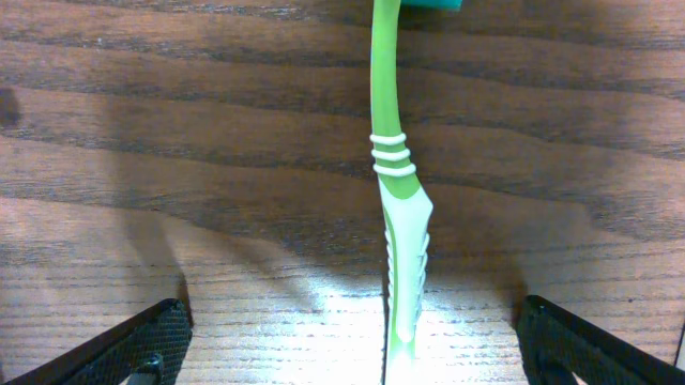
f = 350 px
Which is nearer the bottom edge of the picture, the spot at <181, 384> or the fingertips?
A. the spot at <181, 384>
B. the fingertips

A

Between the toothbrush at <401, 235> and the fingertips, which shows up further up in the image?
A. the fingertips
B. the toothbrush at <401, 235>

B

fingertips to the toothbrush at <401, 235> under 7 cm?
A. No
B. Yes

B

